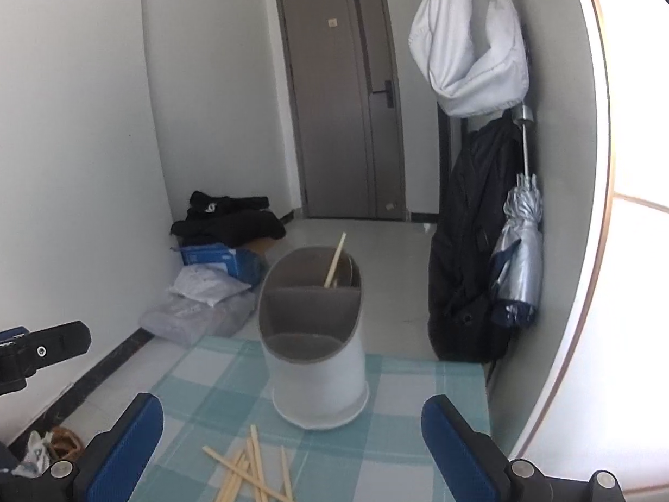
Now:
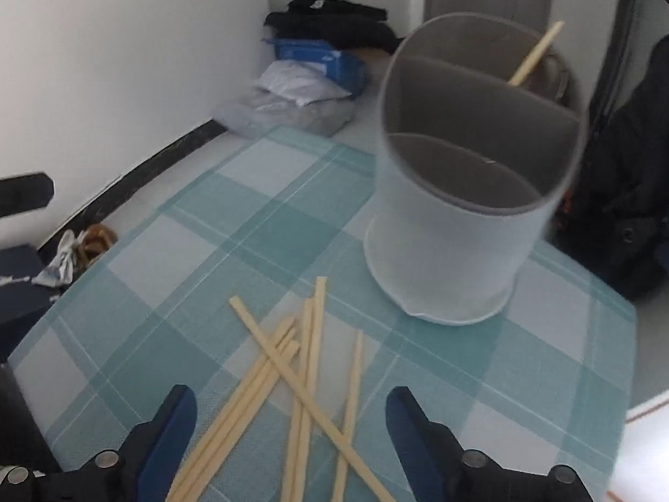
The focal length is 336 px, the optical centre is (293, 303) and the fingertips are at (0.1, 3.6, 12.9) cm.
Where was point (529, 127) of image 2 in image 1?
[337, 307]
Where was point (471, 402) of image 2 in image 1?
[360, 462]
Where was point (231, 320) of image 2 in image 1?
[206, 458]
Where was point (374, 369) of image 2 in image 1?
[295, 463]
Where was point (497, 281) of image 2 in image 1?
[349, 394]
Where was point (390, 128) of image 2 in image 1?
[266, 335]
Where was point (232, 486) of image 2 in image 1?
out of view
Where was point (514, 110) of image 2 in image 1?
[327, 302]
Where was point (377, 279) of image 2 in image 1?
[285, 417]
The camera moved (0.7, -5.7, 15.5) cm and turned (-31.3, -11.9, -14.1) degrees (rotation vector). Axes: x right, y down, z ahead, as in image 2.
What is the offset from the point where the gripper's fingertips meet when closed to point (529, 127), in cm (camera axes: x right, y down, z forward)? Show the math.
Same point in image 1: (337, 307)
Lens distortion: too large to triangulate
Depth by eye: about 12.6 cm
Right of the camera: about 12.4 cm
Down from the camera: about -9.3 cm
From the fingertips = (right, down, depth) - fingertips = (12.4, -9.3, 12.6) - (0.1, 3.6, 12.9) = (12.3, -12.9, -0.3) cm
Is that point where the fingertips would close? no
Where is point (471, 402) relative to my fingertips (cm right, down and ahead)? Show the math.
Same point in image 1: (360, 462)
Lens distortion: too large to triangulate
Depth by eye: about 17.7 cm
Right of the camera: about 10.8 cm
Down from the camera: about 6.1 cm
From the fingertips = (right, down, depth) - fingertips = (10.8, 6.1, 17.7) - (0.1, 3.6, 12.9) = (10.7, 2.5, 4.8) cm
Is that point where the fingertips would close? no
